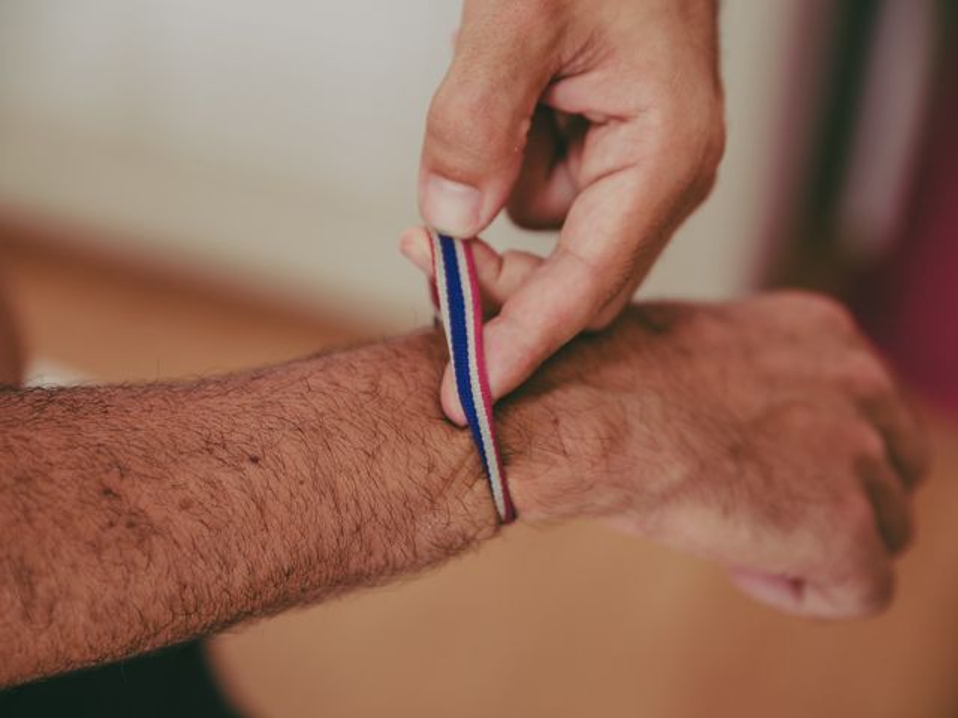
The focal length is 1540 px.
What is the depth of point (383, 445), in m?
0.476
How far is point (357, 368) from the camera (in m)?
0.496
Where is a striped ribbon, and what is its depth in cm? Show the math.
Pixel: (467, 355)
Endpoints: (443, 235), (503, 522)
Size in pixels = sqrt((503 - 443)^2 + (522 - 235)^2) = 293 px
True size ≈ 9.0 cm
Distance from the camera = focal length * true size / size in pixels = 1540 * 9.0 / 293 = 47.3 cm
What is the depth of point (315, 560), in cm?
45.5
